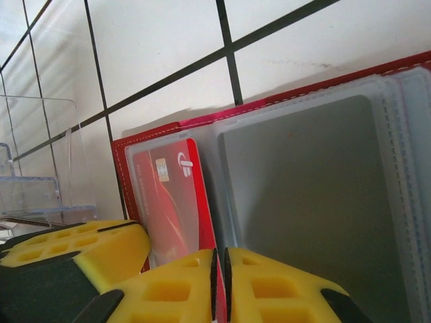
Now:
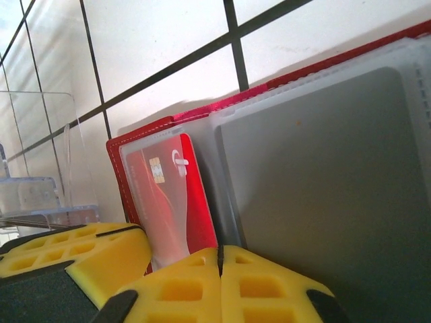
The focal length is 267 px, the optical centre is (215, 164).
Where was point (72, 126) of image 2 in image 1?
[74, 131]
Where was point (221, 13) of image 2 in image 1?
[218, 31]
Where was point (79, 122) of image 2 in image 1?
[80, 126]
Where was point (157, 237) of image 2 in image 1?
[157, 230]
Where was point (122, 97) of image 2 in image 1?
[125, 102]
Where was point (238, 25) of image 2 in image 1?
[232, 41]
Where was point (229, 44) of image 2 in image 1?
[225, 57]
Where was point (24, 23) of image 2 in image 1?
[28, 35]
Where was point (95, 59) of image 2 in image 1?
[100, 68]
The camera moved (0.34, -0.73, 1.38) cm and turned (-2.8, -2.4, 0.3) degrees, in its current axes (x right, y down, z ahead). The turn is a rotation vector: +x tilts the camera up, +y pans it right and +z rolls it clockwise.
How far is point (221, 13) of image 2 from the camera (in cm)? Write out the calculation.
Same point in image 1: (218, 31)
Lens distortion: small
With the camera's turn undone = (218, 31) rotated by (2.8, 2.4, -0.3) degrees = (229, 14)
Shift in x = 229 - 221 = 8 px, too small to triangulate
Estimated depth ~ 9.2 cm
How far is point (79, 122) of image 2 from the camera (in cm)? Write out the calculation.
Same point in image 1: (80, 126)
Lens distortion: small
With the camera's turn undone = (80, 126) rotated by (2.8, 2.4, -0.3) degrees = (93, 114)
Shift in x = 93 - 79 = 14 px
Pixels from centre = 93 - 215 = -122 px
Depth = (focal length * move right - pixels from centre * move ahead) / shift = (267 * 0.34 - (-122) * 1.38) / 14 = (90.78 - (-168.36)) / 14 = 259.14 / 14 = 18.5 cm
